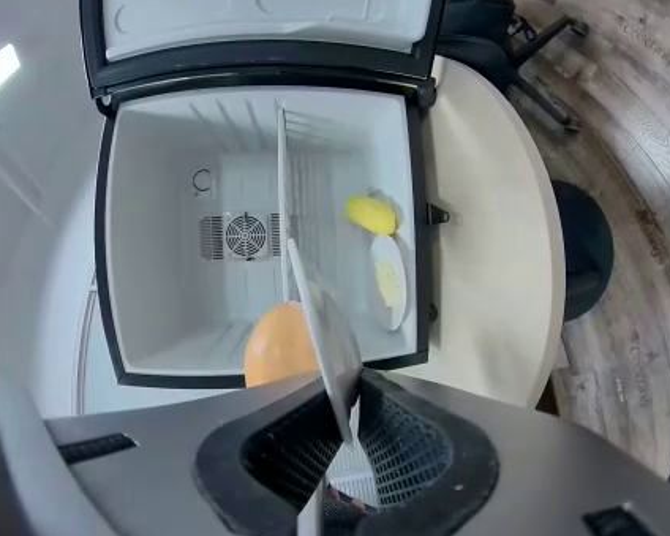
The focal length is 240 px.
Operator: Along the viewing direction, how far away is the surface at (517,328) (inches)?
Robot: 7.5 inches
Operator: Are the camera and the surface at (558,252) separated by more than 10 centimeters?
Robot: Yes
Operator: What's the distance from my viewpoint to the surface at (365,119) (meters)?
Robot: 0.335 meters
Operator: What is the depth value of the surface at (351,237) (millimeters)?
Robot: 489 millimeters
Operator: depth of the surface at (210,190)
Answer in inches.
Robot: 17.5 inches
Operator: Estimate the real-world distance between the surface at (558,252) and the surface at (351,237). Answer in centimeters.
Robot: 37.4 centimeters
